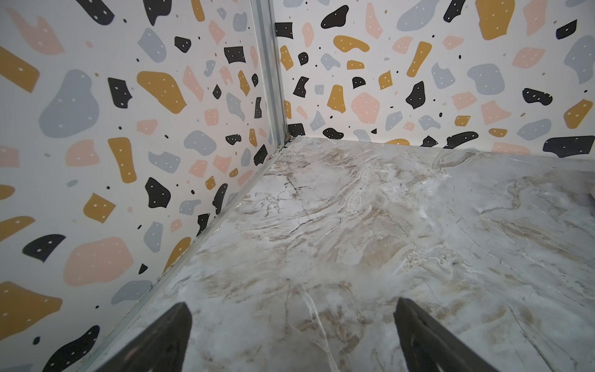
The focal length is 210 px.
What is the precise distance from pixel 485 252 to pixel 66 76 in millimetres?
448

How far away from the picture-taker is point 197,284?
9.27 inches

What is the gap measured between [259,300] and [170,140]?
0.763 ft

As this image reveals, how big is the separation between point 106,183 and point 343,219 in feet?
0.930

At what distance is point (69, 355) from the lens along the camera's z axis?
21.6 cm

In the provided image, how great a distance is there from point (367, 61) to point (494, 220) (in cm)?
31.6

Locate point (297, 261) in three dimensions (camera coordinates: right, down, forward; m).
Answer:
(0.005, 0.071, 0.243)

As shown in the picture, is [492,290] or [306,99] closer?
[492,290]

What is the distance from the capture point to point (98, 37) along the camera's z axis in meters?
0.209

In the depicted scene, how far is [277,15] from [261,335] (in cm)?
49.4

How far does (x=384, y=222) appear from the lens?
27.2cm

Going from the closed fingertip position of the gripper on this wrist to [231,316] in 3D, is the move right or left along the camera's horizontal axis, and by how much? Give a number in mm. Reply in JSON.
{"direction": "left", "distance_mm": 60}

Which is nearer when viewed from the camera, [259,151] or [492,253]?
[492,253]

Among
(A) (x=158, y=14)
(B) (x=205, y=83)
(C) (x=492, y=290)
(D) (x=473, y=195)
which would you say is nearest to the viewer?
(C) (x=492, y=290)

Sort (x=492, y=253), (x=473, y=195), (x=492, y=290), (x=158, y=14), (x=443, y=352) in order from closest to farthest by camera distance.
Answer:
(x=443, y=352) < (x=492, y=290) < (x=492, y=253) < (x=158, y=14) < (x=473, y=195)

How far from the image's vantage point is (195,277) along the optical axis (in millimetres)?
243

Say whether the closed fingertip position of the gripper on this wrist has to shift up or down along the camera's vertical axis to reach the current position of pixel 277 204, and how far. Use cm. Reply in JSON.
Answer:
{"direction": "up", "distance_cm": 3.8}

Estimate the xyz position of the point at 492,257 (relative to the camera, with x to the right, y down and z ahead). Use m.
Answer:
(0.211, 0.060, 0.220)

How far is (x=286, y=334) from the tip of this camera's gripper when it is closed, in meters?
0.114

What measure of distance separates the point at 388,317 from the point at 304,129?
0.421 metres

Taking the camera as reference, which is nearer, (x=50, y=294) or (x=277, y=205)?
(x=50, y=294)

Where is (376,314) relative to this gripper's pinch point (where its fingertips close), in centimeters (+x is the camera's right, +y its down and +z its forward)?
(7.7, 5.1, 9.8)

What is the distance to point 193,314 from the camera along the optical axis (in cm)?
21.1

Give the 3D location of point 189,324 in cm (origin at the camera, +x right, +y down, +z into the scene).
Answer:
(-4.7, 5.4, 9.4)

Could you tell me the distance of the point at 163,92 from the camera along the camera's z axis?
0.273 m

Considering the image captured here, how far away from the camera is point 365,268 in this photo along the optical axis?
227mm

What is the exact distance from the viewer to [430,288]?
0.203 m
